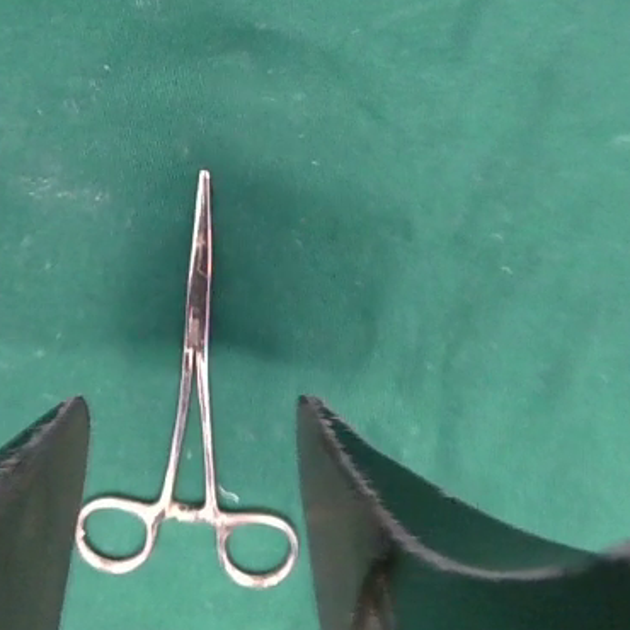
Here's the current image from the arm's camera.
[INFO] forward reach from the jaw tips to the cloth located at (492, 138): 3.6 cm
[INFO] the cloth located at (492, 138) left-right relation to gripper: right
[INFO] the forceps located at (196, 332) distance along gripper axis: 2.2 cm
